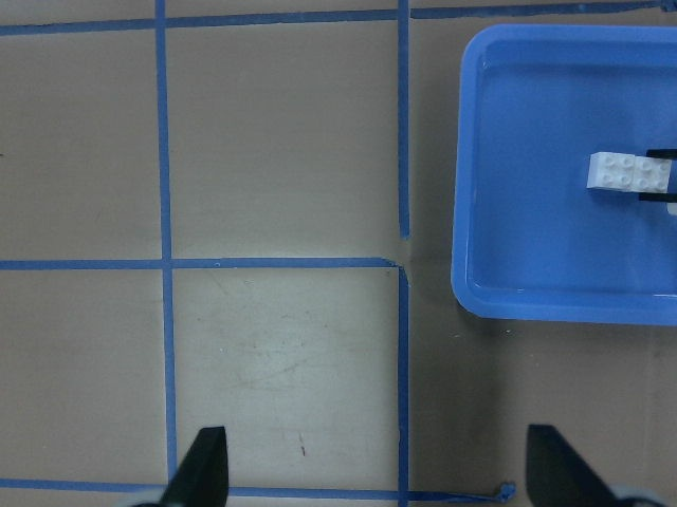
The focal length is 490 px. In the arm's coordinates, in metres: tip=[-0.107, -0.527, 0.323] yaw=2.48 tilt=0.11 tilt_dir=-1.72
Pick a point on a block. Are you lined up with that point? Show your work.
Block: at (615, 171)
Spot straight below the gripper: (375, 307)
Offset right in the image: about 0.222 m
Offset up in the image: about 0.126 m
Image right, in the arm's axes = (cos(yaw), sin(yaw)) = (cos(2.48), sin(2.48)) = (-0.789, 0.614)
Image up, in the arm's axes = (-sin(yaw), cos(yaw)) = (-0.614, -0.789)
Move = offset right * image right + offset up * image up = 0.222 * (-0.789, 0.614) + 0.126 * (-0.614, -0.789) = (-0.253, 0.037) m
New position = tip + move = (-0.107, -0.527) + (-0.253, 0.037) = (-0.360, -0.490) m
Length of the move = sqrt((-0.253)^2 + 0.037^2) = 0.256 m
Lined up (within 0.02 m)? 0.256 >= 0.02, so no
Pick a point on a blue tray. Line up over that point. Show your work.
Blue tray: at (548, 248)
Spot straight below the gripper: (375, 307)
Offset right in the image: about 0.169 m
Offset up in the image: about 0.056 m
Image right, in the arm's axes = (cos(yaw), sin(yaw)) = (cos(2.48), sin(2.48)) = (-0.789, 0.614)
Image up, in the arm's axes = (-sin(yaw), cos(yaw)) = (-0.614, -0.789)
Move = offset right * image right + offset up * image up = 0.169 * (-0.789, 0.614) + 0.056 * (-0.614, -0.789) = (-0.168, 0.060) m
New position = tip + move = (-0.107, -0.527) + (-0.168, 0.060) = (-0.275, -0.467) m
Length of the move = sqrt((-0.168)^2 + 0.060^2) = 0.178 m
Lined up before moving (within 0.02 m)? 0.178 >= 0.02, so no
